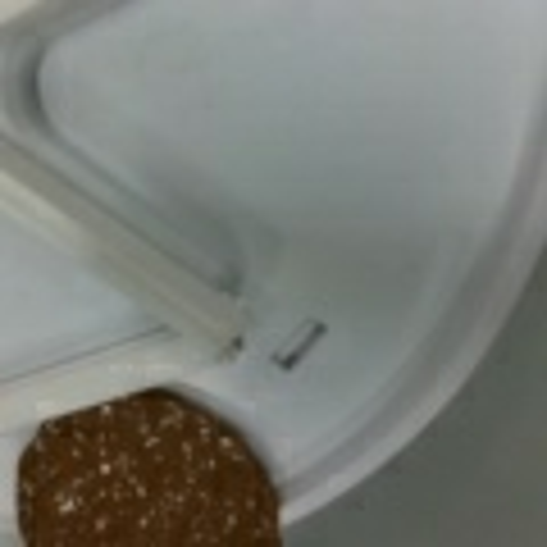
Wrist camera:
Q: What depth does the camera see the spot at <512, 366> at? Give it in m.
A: Around 0.191 m
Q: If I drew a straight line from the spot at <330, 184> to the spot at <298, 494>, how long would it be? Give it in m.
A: Around 0.079 m
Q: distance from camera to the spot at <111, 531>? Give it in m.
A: Around 0.183 m
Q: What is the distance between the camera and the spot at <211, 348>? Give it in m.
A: Around 0.143 m
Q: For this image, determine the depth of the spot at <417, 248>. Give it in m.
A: Around 0.148 m
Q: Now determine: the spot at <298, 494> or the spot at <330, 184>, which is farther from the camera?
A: The spot at <298, 494>
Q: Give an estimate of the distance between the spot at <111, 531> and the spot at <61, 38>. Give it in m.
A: Around 0.121 m
